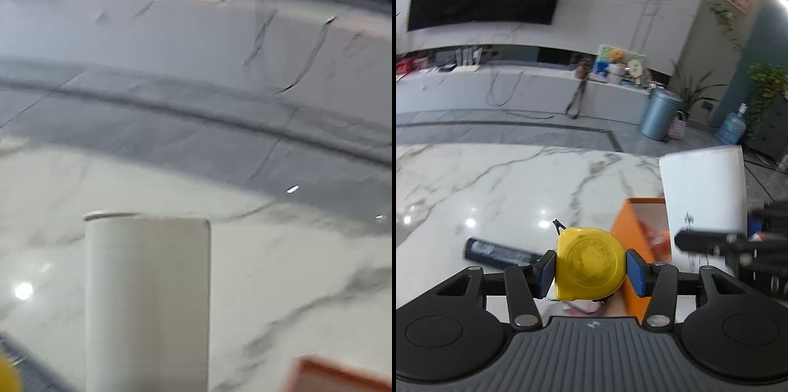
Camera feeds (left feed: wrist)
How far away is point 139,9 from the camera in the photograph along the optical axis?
1.802 metres

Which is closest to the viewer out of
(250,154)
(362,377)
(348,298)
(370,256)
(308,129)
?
(362,377)

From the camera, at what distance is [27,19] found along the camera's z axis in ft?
6.503

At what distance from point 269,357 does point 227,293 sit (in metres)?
0.081

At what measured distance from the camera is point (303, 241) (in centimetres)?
57.0

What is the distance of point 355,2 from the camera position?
1.755 metres

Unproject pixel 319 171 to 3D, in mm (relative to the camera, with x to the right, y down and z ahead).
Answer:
(329, -73, 1463)

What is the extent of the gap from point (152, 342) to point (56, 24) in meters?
2.028

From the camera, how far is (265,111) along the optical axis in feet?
5.677

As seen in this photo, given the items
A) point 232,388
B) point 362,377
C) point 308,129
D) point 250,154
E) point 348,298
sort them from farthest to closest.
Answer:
point 308,129 → point 250,154 → point 348,298 → point 232,388 → point 362,377

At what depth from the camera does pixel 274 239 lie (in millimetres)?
571

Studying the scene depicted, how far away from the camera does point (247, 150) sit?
1.530m

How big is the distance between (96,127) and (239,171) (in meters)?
0.464

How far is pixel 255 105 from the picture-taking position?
5.790 feet

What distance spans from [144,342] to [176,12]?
1771mm

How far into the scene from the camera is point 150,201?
619 mm

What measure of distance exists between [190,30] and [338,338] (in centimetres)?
148.0

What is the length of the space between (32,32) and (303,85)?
3.379ft

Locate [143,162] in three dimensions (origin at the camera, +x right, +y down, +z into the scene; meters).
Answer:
(-0.139, -0.091, 1.464)

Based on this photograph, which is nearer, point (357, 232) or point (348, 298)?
point (348, 298)

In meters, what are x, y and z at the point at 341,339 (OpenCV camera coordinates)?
(0.130, 0.121, 0.462)

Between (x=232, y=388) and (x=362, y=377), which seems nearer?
(x=362, y=377)

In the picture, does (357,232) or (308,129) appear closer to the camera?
(357,232)
